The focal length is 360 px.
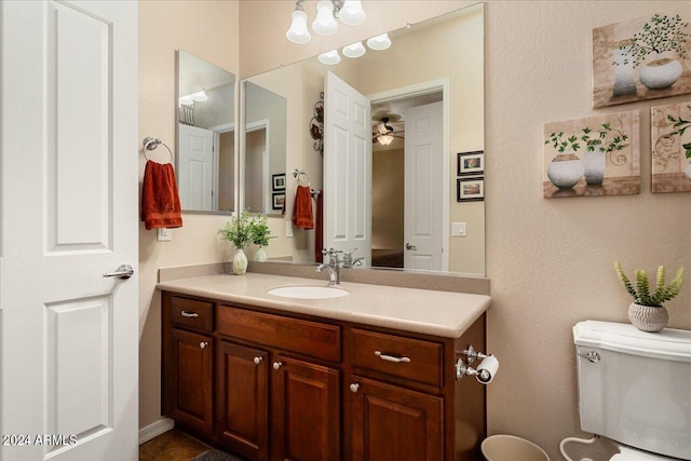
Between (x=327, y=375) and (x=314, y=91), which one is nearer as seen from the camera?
(x=327, y=375)

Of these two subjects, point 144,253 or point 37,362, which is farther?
point 144,253

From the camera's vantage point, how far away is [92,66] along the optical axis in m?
1.49

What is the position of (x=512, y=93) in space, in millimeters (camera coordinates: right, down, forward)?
(716, -589, 1534)

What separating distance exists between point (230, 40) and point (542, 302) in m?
2.41

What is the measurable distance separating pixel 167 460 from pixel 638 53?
2.65m

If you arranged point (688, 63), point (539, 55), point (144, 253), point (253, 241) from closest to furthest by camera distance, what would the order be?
1. point (688, 63)
2. point (539, 55)
3. point (144, 253)
4. point (253, 241)

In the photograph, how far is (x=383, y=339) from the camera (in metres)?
1.24

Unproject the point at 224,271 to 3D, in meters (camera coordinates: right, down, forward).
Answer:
(-0.79, 0.27, 2.32)

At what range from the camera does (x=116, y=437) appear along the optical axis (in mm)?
1574

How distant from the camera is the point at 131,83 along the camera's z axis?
5.36ft

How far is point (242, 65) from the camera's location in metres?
2.43

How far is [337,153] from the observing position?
2.07m

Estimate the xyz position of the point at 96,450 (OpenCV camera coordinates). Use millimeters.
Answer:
(-1054, 932, 1513)

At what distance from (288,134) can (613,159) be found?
5.54ft

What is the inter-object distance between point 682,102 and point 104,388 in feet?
8.23

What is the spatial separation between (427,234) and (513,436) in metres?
0.93

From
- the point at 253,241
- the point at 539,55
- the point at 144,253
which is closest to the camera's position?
the point at 539,55

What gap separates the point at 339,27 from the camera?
203cm

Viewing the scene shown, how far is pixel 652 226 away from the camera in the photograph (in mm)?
1289

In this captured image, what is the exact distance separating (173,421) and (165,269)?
87cm

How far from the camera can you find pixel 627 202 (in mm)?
1326

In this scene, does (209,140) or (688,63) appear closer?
(688,63)
